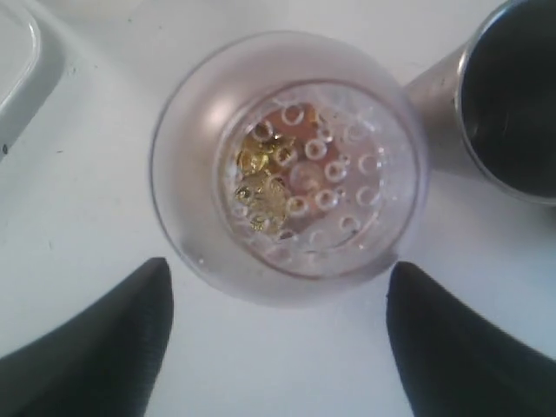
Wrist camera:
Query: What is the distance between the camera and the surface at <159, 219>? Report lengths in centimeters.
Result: ~28.2 cm
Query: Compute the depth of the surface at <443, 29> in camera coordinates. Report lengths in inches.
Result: ~11.5 in
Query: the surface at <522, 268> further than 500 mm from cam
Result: nope
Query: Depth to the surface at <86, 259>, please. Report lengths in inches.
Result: ~11.0 in
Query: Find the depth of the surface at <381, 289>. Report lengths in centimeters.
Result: ~29.6 cm
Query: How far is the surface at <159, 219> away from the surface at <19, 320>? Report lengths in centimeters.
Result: ~10.9 cm
